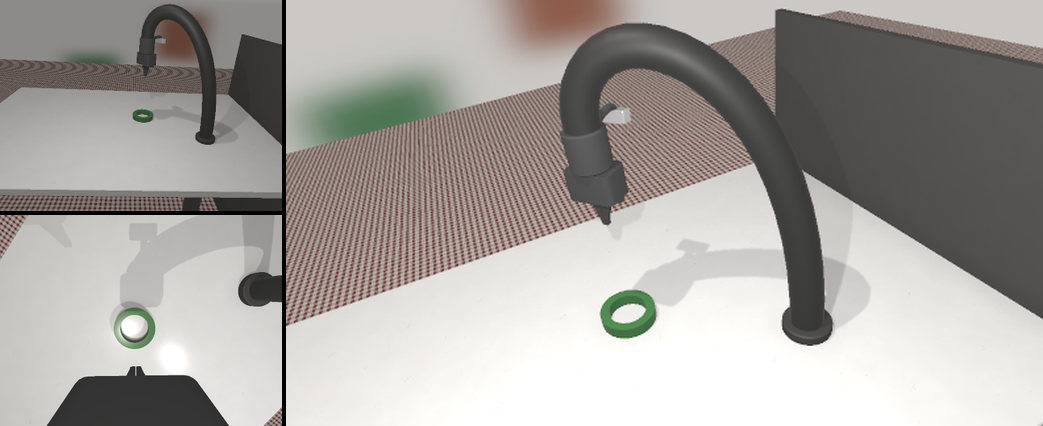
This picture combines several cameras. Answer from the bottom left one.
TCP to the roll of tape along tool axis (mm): 210
